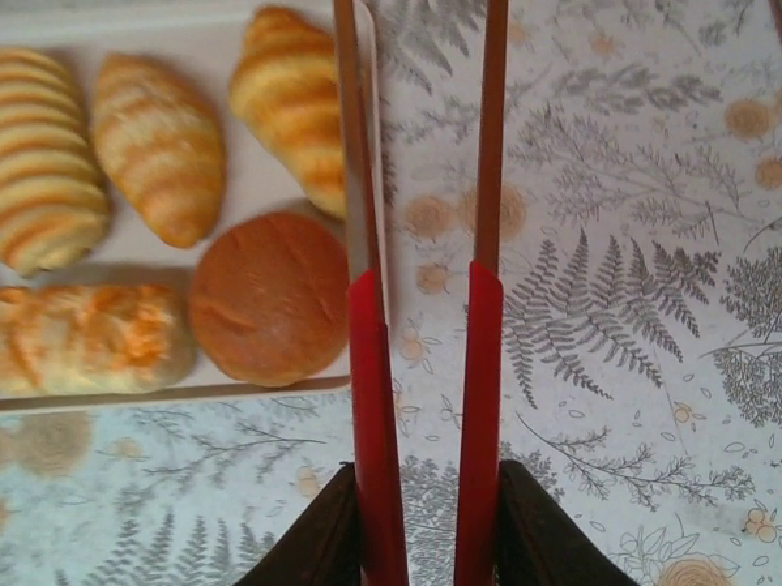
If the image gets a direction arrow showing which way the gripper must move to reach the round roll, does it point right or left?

left

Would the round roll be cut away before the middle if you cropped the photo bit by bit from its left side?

yes

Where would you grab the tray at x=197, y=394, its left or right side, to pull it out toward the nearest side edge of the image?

left

